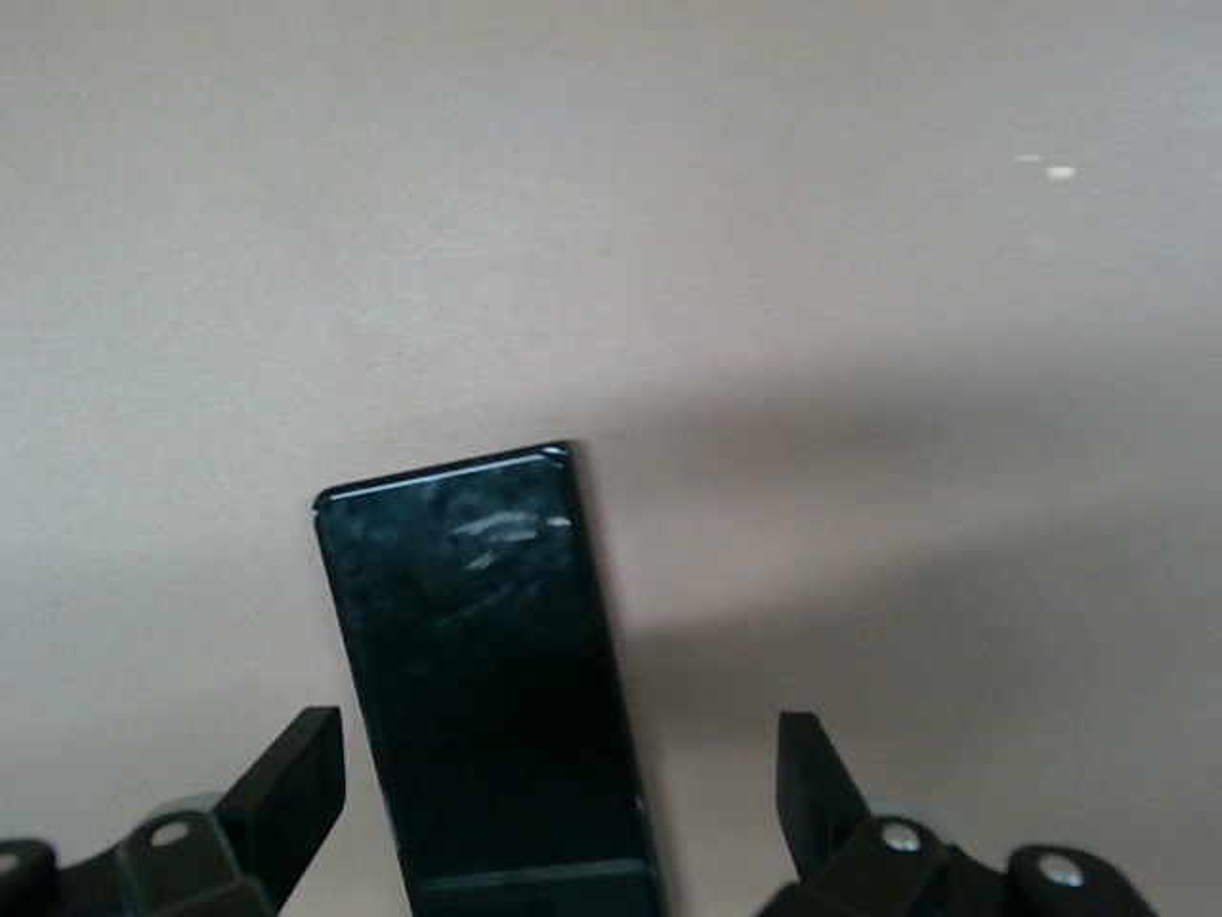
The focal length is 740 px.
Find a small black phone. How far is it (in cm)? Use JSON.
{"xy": [461, 564], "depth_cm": 19.9}
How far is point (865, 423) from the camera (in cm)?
19.6
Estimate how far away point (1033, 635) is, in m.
0.20
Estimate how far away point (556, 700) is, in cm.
20.3
